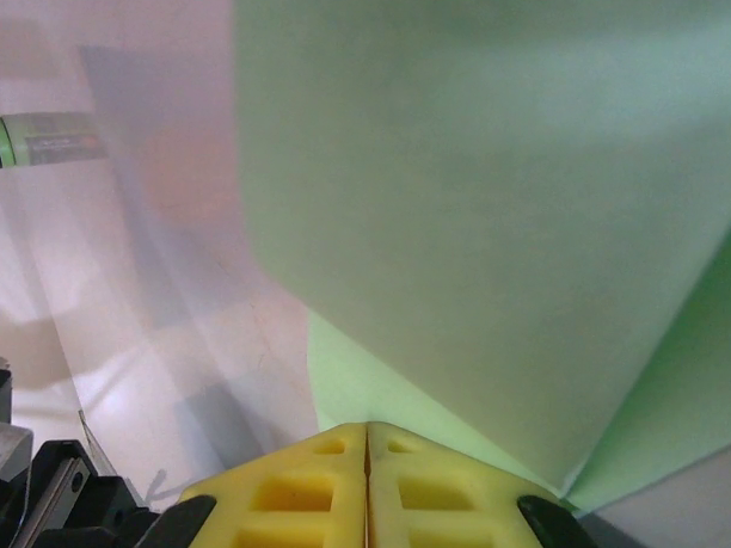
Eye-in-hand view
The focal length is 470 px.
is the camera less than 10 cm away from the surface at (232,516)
Yep.
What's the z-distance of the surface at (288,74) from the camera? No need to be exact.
About 9 cm.
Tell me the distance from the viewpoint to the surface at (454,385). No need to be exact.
About 8 cm.
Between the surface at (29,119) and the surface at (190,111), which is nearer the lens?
The surface at (190,111).
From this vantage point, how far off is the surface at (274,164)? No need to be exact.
About 10 cm.
